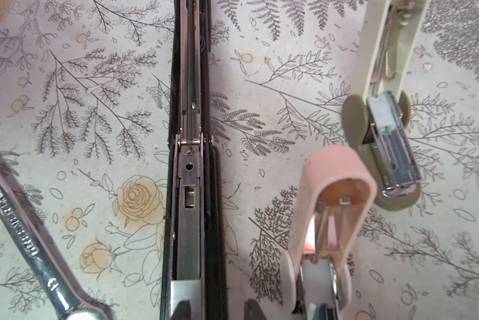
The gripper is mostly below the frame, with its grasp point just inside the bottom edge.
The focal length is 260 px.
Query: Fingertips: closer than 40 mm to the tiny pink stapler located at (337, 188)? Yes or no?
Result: No
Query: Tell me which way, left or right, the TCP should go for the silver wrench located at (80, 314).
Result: The answer is left.
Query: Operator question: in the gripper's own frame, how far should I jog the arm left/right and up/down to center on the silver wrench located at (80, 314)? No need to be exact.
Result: It's 7 cm left and 4 cm down in the gripper's frame.
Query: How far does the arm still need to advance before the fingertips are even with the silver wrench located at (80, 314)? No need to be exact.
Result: 3 cm from the fingertips.
